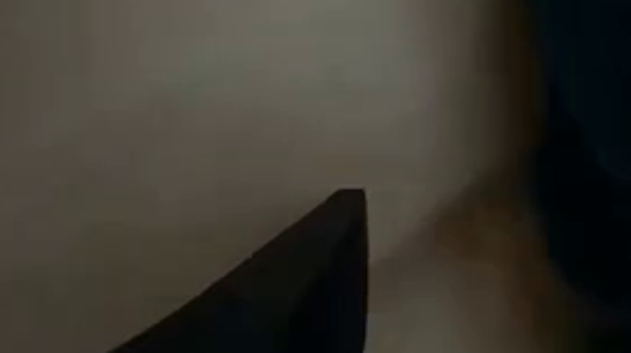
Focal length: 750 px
Where along the depth axis is the spot at pixel (419, 128), counting from the camera, in centimeters? Number only. Answer: 13.1
Estimate depth: the spot at pixel (401, 128). [centimeters] Number only. Answer: 12.9
Report the depth value at the spot at pixel (10, 88). [centimeters] Number only. Answer: 10.6
Kindly provide the distance between the spot at pixel (190, 245) and the spot at pixel (10, 88). [centimeters] Number only. Answer: 3.3
Compute the depth of the spot at pixel (151, 139) in camera coordinates. [centimeters] Number only. Answer: 11.4
